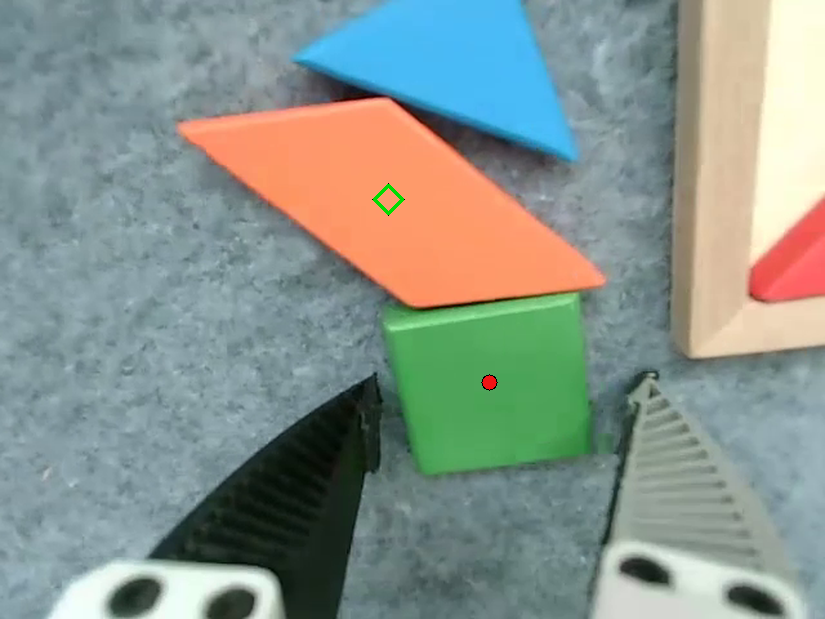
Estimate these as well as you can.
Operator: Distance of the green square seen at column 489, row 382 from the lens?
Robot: 10.6 cm.
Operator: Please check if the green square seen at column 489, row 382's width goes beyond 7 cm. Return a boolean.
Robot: False
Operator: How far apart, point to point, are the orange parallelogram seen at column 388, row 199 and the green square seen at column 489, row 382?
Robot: 3.8 cm.
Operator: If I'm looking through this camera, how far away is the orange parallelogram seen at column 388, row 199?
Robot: 9.5 cm.
